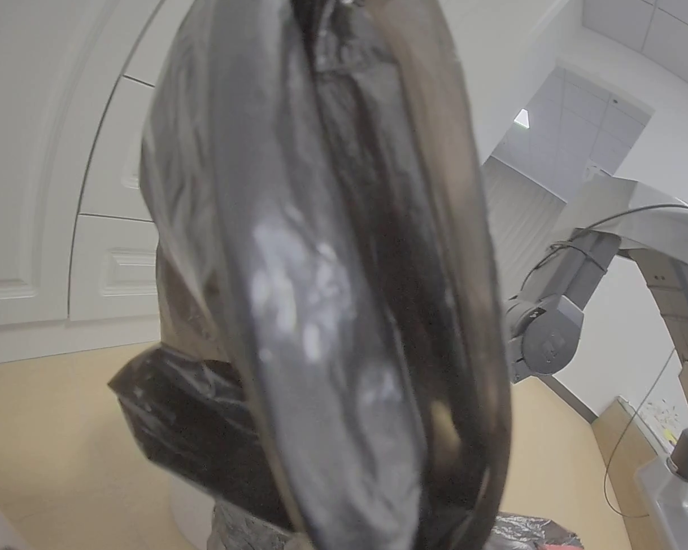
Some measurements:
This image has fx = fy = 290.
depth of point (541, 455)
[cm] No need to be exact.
Approximately 87 centimeters
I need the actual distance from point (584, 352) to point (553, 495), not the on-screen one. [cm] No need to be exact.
Approximately 145 centimeters
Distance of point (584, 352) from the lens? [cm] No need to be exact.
Approximately 164 centimeters
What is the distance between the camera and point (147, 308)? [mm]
Approximately 504 millimeters
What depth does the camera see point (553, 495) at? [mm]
Approximately 660 millimeters
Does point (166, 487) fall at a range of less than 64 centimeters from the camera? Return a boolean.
True
